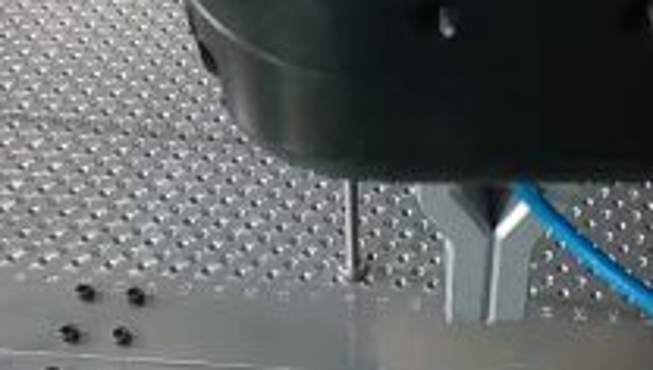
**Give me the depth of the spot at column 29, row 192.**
65.1 cm

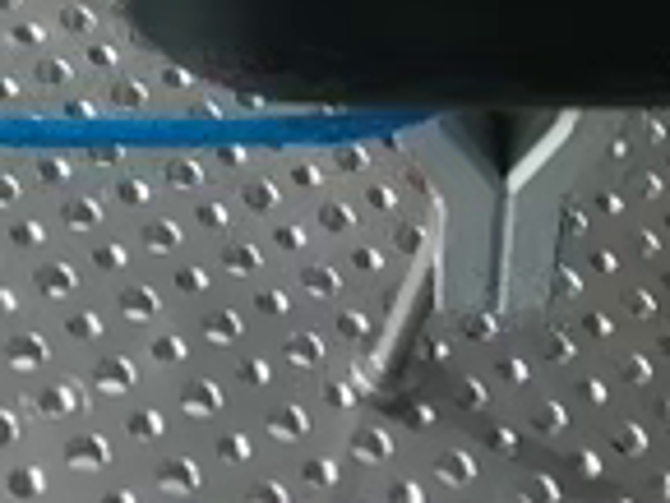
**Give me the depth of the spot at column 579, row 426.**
33.3 cm

